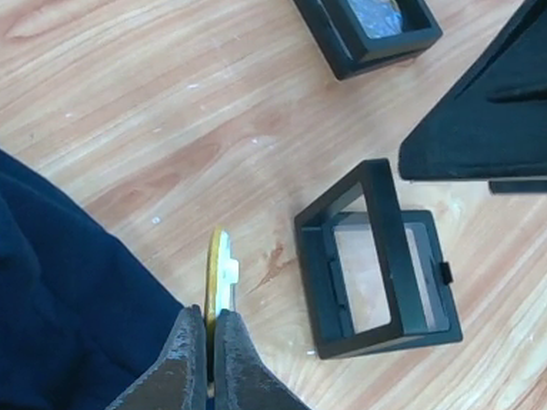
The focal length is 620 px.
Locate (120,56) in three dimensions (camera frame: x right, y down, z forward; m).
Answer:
(-0.073, -0.070, 0.294)

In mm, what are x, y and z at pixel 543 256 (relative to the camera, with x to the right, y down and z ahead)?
(155, 31, 370)

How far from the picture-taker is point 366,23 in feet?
1.15

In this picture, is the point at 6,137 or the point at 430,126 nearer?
the point at 430,126

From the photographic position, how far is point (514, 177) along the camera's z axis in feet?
0.60

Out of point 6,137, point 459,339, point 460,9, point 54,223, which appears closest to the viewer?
point 54,223

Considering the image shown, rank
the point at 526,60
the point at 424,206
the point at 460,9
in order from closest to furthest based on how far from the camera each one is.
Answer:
the point at 526,60 → the point at 424,206 → the point at 460,9

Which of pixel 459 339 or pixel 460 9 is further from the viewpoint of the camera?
pixel 460 9

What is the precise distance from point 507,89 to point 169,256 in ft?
0.49

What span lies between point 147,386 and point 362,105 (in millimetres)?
278

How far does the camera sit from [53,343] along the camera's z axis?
209 millimetres

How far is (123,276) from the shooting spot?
228 mm

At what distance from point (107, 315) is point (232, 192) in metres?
0.09

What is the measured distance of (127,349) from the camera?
227mm

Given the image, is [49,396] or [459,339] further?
[459,339]

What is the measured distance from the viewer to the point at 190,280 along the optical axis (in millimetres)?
268

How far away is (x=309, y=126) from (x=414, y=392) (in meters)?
0.14

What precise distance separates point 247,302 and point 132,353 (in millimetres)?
66

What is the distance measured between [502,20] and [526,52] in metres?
0.28

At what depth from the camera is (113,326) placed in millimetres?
226

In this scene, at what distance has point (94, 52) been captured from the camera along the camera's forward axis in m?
0.29

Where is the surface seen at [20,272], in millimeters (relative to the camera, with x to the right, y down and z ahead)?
(-67, 18, 158)

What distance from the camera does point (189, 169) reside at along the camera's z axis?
0.945 ft
